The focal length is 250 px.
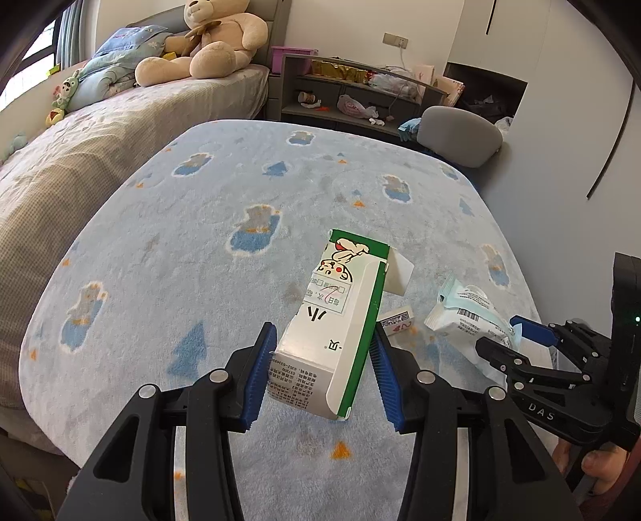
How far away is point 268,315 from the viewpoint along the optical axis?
0.208 m

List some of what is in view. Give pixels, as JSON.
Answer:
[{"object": "teddy bear", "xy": [208, 44]}]

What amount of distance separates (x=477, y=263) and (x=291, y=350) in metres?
0.312

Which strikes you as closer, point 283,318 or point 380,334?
point 380,334

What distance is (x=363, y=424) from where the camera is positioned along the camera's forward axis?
161 millimetres

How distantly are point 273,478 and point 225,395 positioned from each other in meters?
0.119

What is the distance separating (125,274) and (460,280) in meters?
0.391

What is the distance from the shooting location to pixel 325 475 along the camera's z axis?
132mm

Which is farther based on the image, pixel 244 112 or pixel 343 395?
pixel 244 112

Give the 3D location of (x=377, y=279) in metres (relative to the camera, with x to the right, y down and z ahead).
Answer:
(0.029, 0.003, 0.123)

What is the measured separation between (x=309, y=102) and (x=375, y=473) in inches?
58.42

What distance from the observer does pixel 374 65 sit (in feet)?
3.847

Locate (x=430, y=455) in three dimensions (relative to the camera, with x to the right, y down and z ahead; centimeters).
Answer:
(2.6, 4.4, 4.3)

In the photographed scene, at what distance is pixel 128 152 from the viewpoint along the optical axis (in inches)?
15.53

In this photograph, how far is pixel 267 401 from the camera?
16.3cm

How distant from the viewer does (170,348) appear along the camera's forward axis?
6.72 inches

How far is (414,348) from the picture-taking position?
0.209m

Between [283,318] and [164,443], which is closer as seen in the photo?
[164,443]
